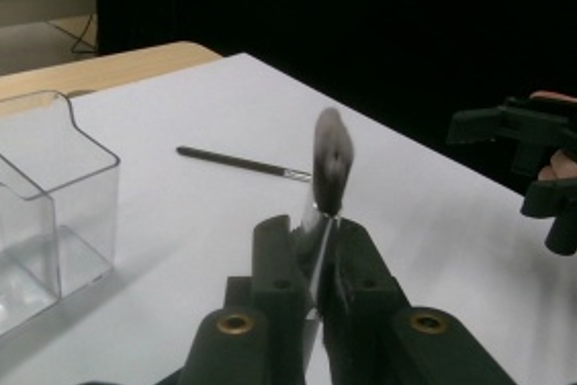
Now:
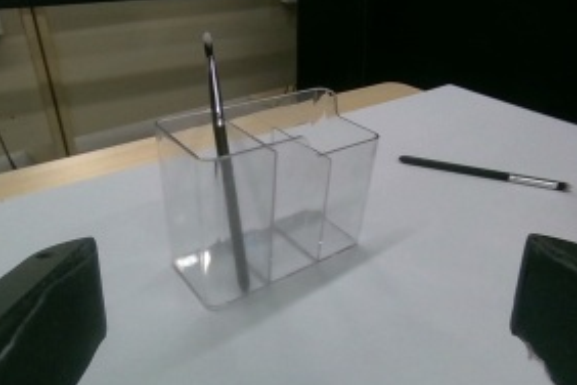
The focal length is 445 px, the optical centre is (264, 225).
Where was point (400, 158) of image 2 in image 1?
[177, 149]
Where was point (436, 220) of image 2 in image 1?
[207, 228]
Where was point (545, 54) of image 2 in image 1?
[340, 19]
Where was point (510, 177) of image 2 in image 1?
[286, 172]
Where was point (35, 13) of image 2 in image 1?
out of view
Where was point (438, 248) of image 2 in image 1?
[204, 265]
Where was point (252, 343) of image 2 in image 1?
out of view
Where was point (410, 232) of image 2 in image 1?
[176, 247]
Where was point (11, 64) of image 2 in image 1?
out of view
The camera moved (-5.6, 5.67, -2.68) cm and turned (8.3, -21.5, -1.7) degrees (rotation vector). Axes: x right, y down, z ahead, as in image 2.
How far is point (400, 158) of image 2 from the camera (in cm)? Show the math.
Same point in image 1: (177, 149)
Lens distortion: small
Without the rotation = (177, 149) rotated by (-8.3, 21.5, 1.7) degrees = (348, 215)
Shift in y = 215 - 158 = 57 px
Pixels from centre = 215 - 225 = -10 px
Depth = (focal length × move down - pixels from centre × move ahead) / shift = (445 × 5.67 - (-10) × (-2.68)) / 57 = (2523.15 - 26.8) / 57 = 2496.35 / 57 = 43.8 cm
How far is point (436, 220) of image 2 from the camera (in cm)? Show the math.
Same point in image 1: (207, 228)
Lens distortion: small
Without the rotation = (207, 228) rotated by (-8.3, 21.5, 1.7) degrees = (376, 295)
Shift in y = 295 - 220 = 75 px
Pixels from centre = 295 - 225 = 70 px
Depth = (focal length × move down - pixels from centre × move ahead) / shift = (445 × 5.67 - 70 × (-2.68)) / 75 = (2523.15 - (-187.6)) / 75 = 2710.75 / 75 = 36.1 cm
